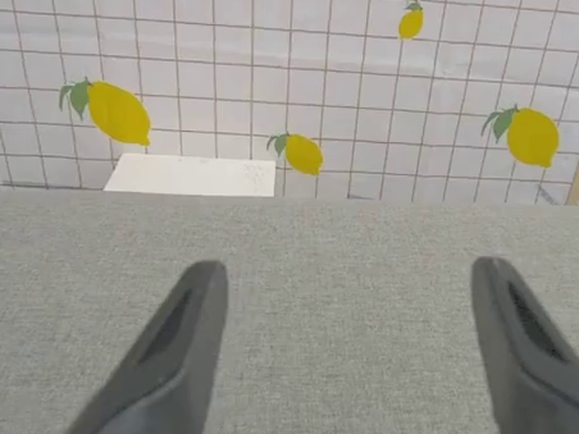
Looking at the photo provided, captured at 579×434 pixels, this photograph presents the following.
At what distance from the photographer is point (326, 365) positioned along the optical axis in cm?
25.8

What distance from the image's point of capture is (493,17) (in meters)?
0.76

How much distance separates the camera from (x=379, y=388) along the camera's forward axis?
0.813ft

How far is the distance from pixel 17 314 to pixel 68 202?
10.1cm

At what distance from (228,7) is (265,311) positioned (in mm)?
558

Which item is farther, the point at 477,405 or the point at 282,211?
the point at 282,211

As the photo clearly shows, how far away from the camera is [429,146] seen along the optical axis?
0.85m

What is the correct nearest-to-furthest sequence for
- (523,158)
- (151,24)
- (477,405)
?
(477,405), (151,24), (523,158)

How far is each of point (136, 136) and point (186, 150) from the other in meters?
0.07

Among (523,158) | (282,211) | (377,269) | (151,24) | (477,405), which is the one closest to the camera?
(477,405)

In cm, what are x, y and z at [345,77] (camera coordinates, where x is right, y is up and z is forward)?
(6.9, 17.8, 80.3)

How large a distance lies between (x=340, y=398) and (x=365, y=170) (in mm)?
649

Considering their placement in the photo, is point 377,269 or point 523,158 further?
point 523,158

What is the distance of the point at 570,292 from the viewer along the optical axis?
306mm

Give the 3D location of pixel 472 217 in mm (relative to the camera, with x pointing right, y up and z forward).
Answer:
(107, 1, 370)

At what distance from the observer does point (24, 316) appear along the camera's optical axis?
0.926 feet

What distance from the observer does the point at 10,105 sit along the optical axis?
32.45 inches

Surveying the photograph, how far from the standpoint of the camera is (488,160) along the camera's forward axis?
861 millimetres

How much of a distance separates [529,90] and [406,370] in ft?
2.14

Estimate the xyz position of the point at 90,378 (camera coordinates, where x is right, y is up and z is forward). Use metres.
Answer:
(-0.078, -0.063, 0.250)

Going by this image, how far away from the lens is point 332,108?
0.83 meters

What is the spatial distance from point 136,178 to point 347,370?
1.998ft

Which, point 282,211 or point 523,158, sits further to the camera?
point 523,158
